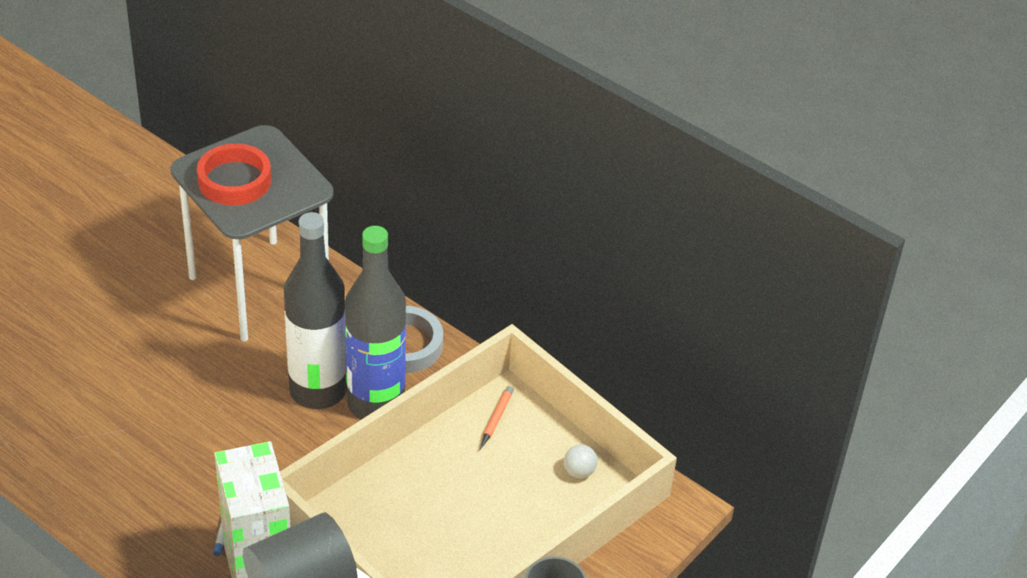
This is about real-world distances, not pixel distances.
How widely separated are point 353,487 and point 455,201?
677mm

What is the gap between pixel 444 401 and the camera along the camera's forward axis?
7.812ft

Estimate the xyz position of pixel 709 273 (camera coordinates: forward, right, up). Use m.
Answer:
(2.543, 0.273, 0.022)

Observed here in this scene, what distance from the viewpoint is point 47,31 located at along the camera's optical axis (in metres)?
4.135

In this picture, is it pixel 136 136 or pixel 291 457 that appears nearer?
pixel 291 457

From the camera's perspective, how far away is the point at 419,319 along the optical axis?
8.182ft

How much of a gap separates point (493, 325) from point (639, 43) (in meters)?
1.435

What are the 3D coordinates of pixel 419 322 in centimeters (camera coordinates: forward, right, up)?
(249.8, -12.9, -4.6)

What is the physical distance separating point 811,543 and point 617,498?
1.997 ft

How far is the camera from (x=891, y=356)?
3.547 meters

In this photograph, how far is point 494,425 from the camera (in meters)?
2.371

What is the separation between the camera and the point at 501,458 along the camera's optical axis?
234.5cm

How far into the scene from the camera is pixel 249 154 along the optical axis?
7.891 feet

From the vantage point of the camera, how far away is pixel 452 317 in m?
3.025

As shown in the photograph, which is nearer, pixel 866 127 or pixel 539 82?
pixel 539 82

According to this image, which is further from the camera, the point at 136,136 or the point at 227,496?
the point at 136,136

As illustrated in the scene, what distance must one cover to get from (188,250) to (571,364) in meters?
0.672
